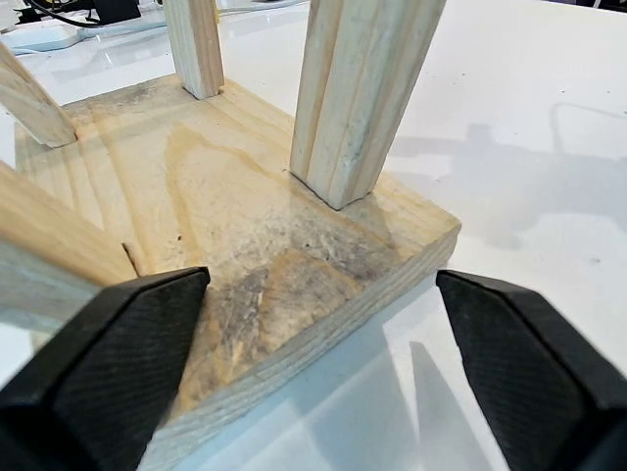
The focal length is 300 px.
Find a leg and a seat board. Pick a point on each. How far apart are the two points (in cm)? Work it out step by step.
Leg: pixel (358, 98), depth: about 9.7 cm
Seat board: pixel (246, 246), depth: about 11.1 cm
Offset in the image plane: about 6.3 cm
Depth offset = 11.1 - 9.7 = 1.4 cm
Total distance = sqrt(offset in the image plane^2 + depth offset^2) = sqrt(6.3^2 + 1.4^2) = 6.5 cm
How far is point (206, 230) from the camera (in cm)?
11.9
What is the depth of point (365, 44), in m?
0.09
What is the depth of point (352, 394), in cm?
10.5
